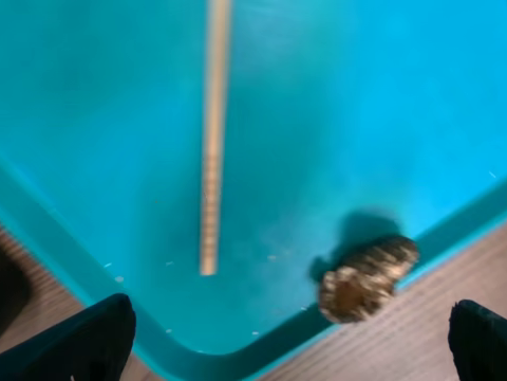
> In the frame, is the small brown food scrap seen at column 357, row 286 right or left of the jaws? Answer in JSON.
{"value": "right"}
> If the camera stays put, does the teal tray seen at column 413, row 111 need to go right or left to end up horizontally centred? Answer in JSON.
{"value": "left"}
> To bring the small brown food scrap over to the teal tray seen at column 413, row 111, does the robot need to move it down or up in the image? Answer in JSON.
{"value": "up"}
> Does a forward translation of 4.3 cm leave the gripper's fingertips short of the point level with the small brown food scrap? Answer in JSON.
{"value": true}
